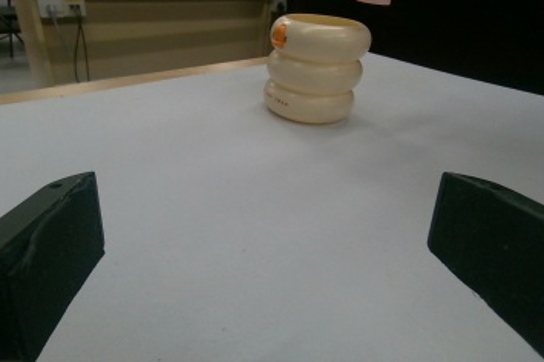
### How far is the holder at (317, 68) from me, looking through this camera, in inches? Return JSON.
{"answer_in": 12.9}

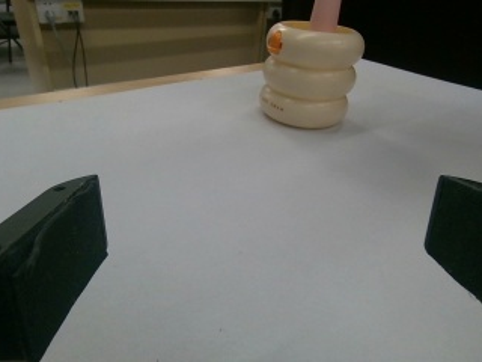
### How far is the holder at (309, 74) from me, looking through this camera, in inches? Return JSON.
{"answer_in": 13.0}

